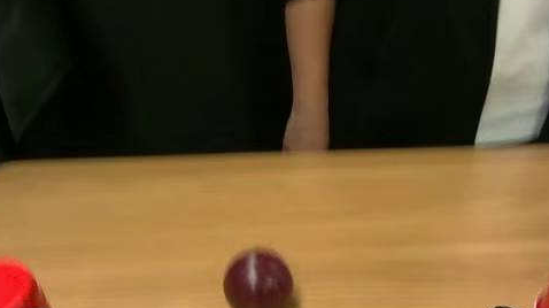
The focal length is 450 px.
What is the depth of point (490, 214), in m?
0.467
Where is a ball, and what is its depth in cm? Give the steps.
Location: (258, 282)
Endpoints: (227, 301), (290, 270)
Apparent size = sqrt((290 - 227)^2 + (301 - 270)^2) = 70 px
True size ≈ 5.2 cm
Distance from the camera = focal length * true size / apparent size = 450 * 5.2 / 70 = 33.4 cm
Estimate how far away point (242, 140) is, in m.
0.708
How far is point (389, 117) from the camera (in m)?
0.663
